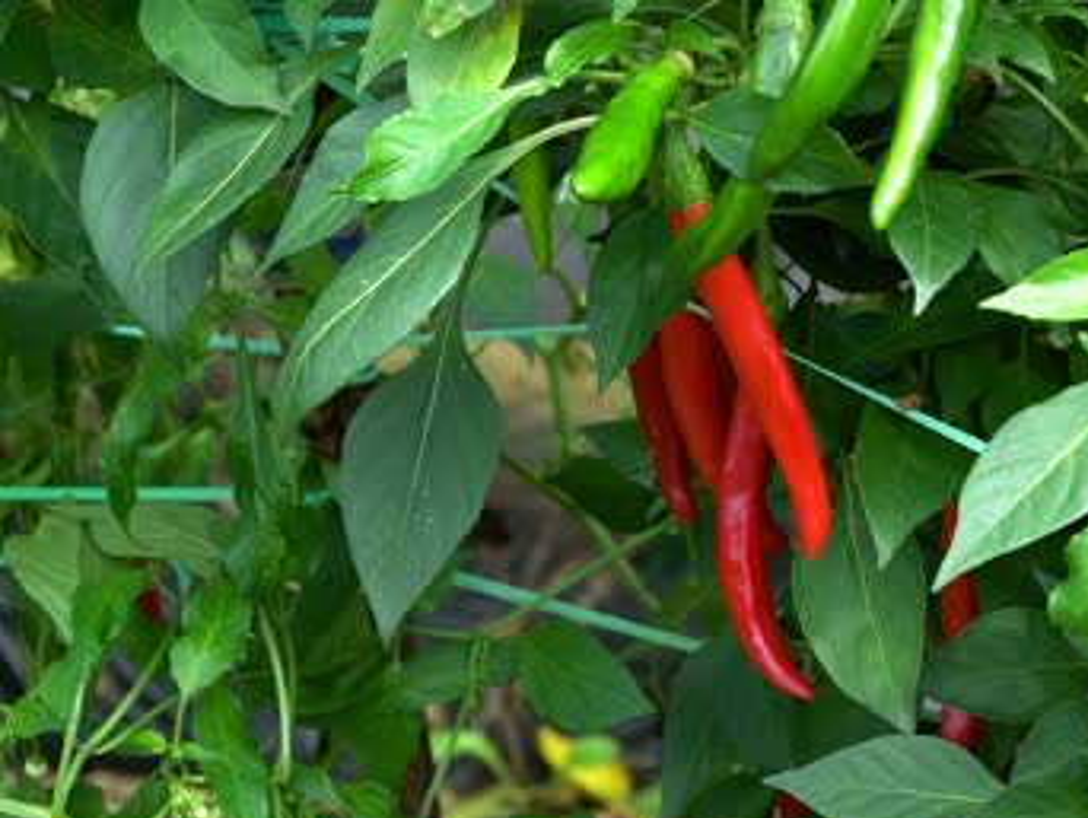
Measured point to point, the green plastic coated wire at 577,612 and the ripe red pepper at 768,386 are 0.49 m apart.
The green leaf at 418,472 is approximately 0.05 m in width.
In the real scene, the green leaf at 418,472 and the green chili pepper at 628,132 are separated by 0.21 m, point to point.
